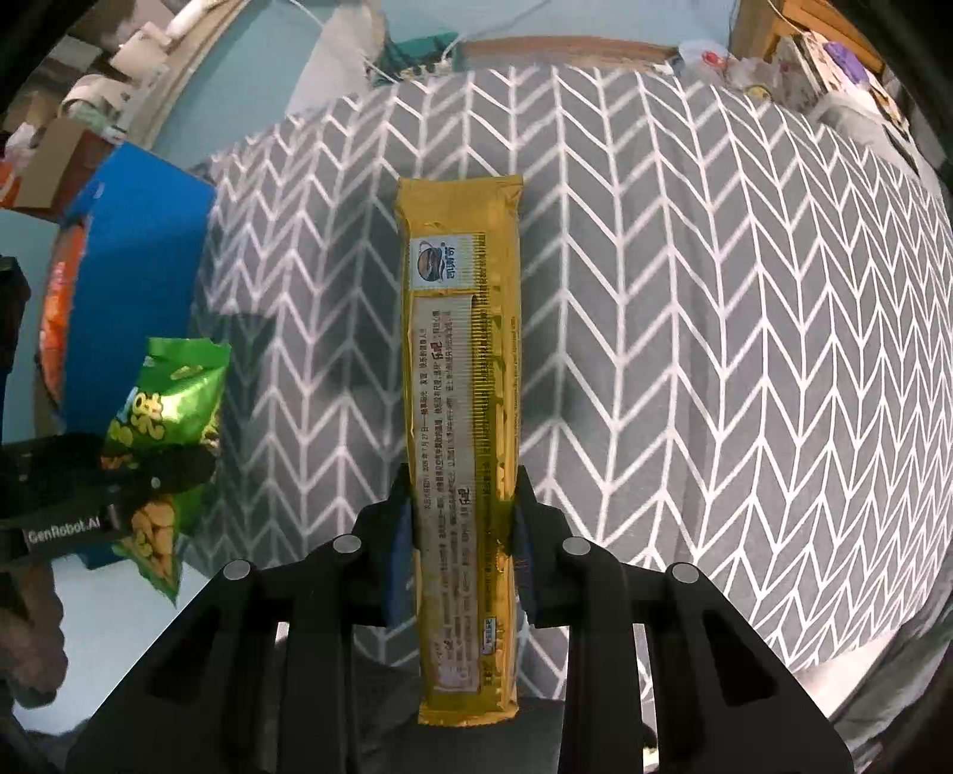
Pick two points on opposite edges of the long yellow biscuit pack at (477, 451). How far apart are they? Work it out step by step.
Physical size ≈ 3.3 cm
Opposite edges: (407, 451), (518, 451)
Apparent size = 518 - 407 = 111 px
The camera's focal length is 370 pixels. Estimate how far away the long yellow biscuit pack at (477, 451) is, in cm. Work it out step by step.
Distance = focal length × physical size / apparent size = 370 × 3.3 / 111 = 11.0 cm
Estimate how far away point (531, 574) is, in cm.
7.6
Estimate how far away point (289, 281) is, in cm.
19.6
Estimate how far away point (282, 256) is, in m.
0.199
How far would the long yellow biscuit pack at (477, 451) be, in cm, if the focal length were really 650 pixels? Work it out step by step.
Distance = focal length × physical size / apparent size = 650 × 3.3 / 111 = 19.3 cm
